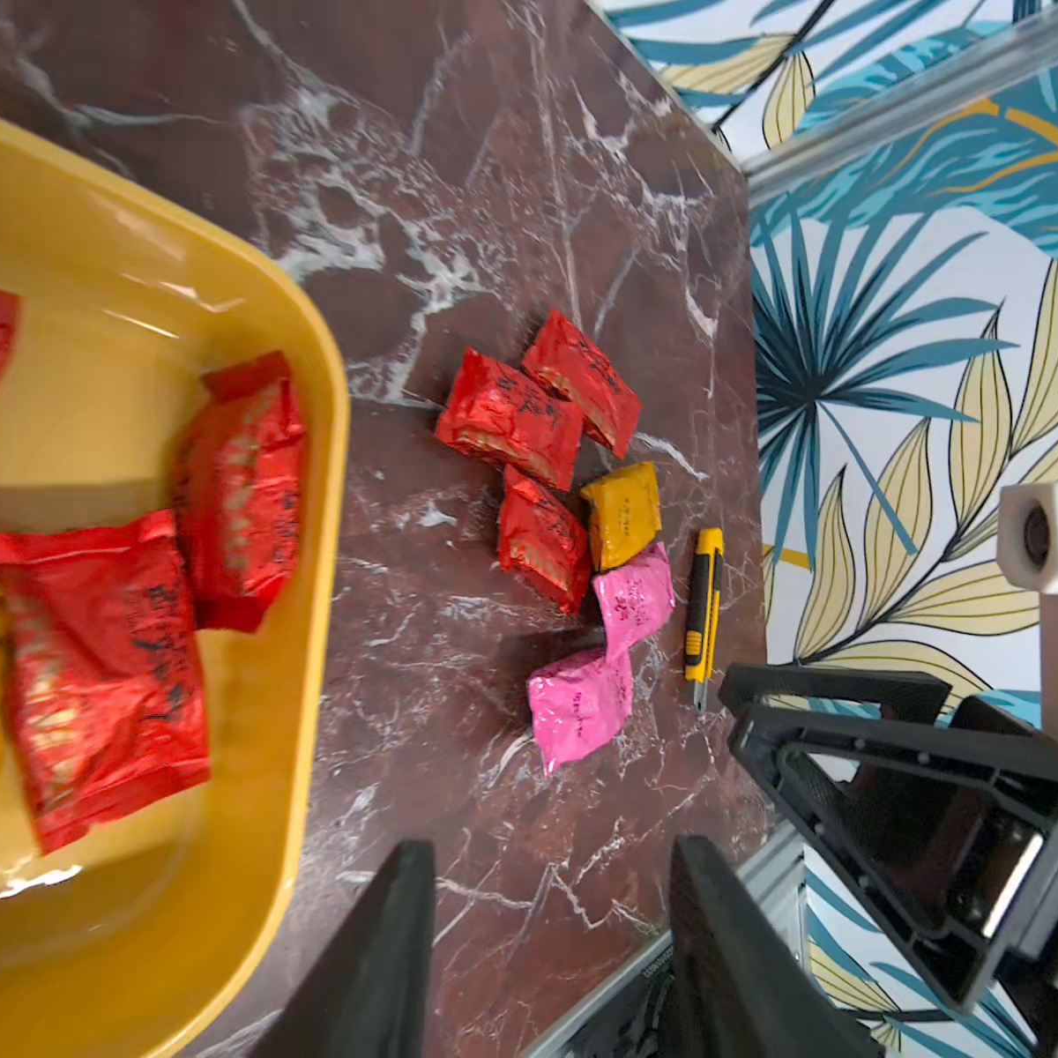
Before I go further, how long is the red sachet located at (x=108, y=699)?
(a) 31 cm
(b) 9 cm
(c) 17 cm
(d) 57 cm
b
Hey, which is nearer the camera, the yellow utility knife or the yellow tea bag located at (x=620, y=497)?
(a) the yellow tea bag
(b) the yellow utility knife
a
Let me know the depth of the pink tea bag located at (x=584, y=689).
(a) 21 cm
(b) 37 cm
b
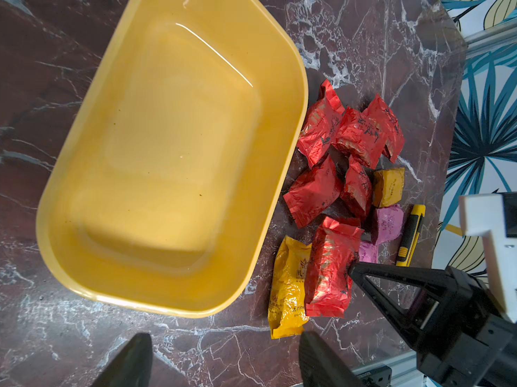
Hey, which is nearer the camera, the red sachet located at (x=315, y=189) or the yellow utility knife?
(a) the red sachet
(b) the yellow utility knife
a
